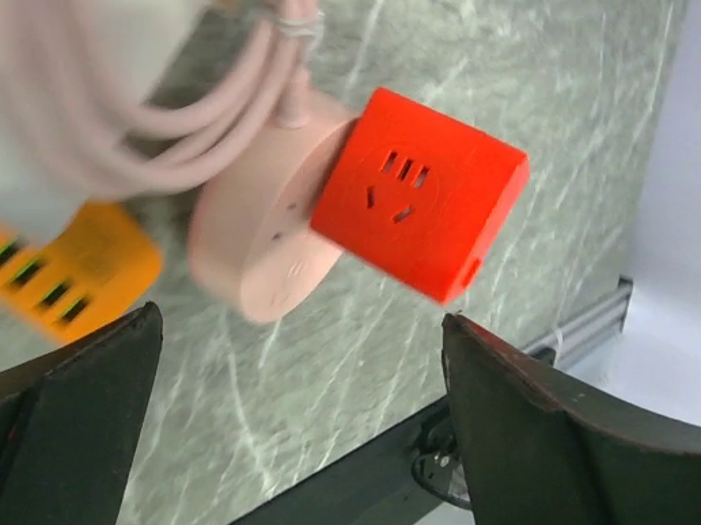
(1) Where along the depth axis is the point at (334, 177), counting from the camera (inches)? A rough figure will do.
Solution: 8 in
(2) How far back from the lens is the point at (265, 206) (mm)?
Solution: 186 mm
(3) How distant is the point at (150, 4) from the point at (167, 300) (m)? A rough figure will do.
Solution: 0.15 m
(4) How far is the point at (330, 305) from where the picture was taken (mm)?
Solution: 321 mm
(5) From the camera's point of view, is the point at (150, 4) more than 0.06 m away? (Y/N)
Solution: Y
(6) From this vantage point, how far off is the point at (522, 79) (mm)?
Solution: 380 mm
